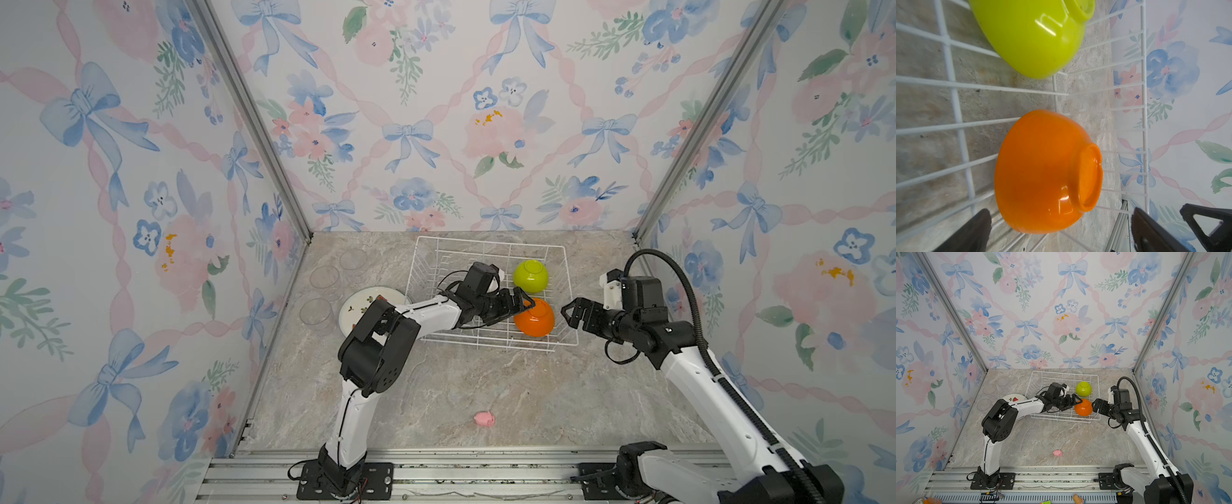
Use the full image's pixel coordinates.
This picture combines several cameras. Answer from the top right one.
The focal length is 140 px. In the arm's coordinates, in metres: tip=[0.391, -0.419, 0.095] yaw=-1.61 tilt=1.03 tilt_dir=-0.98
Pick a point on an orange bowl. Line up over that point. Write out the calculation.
Orange bowl: at (1048, 170)
Spot straight below the gripper: (1042, 210)
Error right in the image ~ 0.001 m
Error up in the image ~ 0.026 m
Image right, in the arm's axes = (cos(yaw), sin(yaw)) = (cos(-1.61), sin(-1.61)) = (-0.039, -0.999)
Image up, in the arm's axes = (-sin(yaw), cos(yaw)) = (0.999, -0.039)
Move = error right * image right + error up * image up = 0.001 * (-0.039, -0.999) + 0.026 * (0.999, -0.039) = (0.026, -0.002) m
New position = tip + move = (0.391, -0.419) + (0.026, -0.002) = (0.417, -0.421) m
Distance to move = sqrt(0.026**2 + (-0.002)**2) = 0.026 m
Lined up before the move (within 0.02 m)? 0.026 >= 0.02, so no
